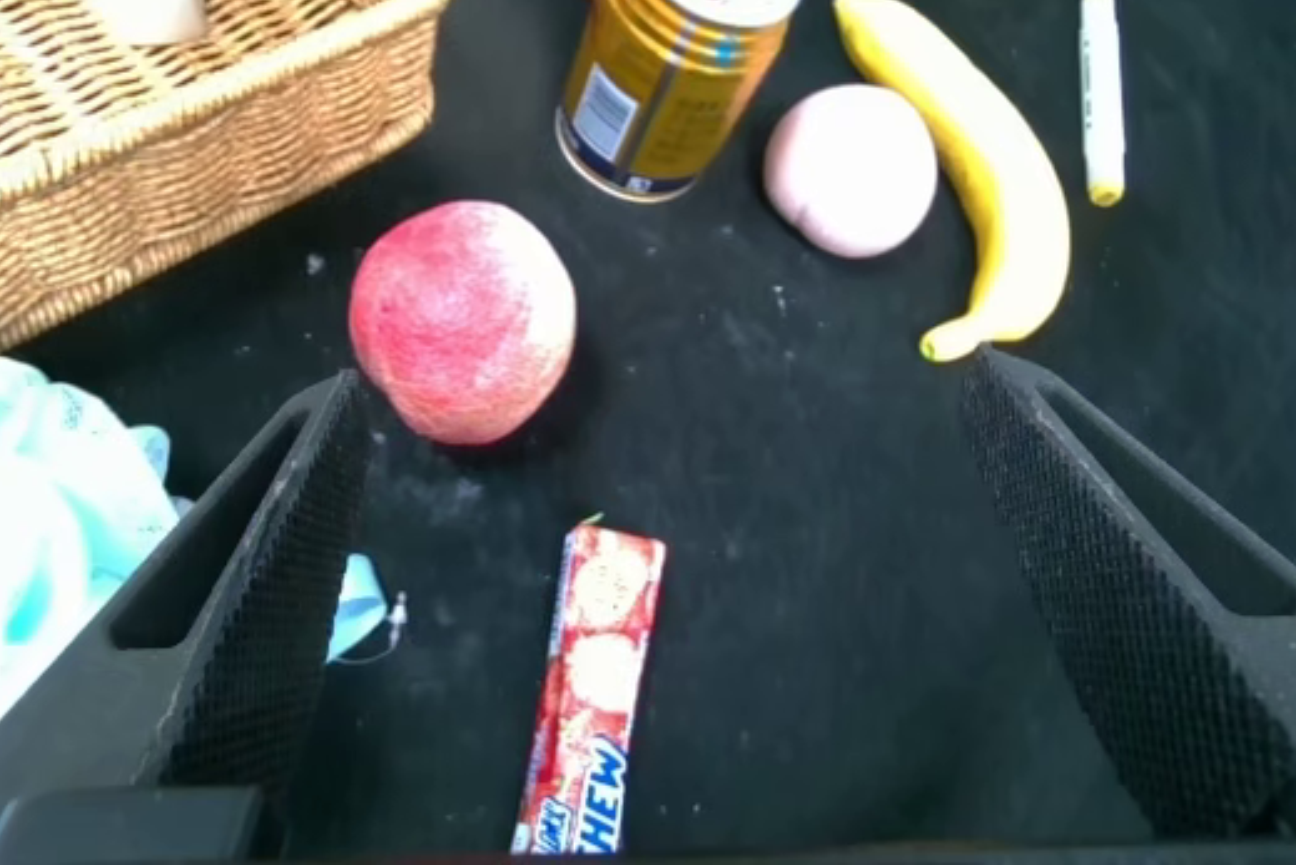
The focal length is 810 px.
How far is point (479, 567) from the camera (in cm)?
25.5
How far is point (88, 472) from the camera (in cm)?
17.1
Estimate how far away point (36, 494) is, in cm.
15.5
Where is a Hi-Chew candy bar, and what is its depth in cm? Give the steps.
Position in the image: (611, 562)
Edges: (544, 688), (635, 704)
Span in pixels = √((635 − 544)² + (704 − 688)²) = 92 px
Actual span ≈ 2.7 cm
Depth = focal length × actual span ÷ span in pixels = 810 × 2.7 ÷ 92 = 23.8 cm
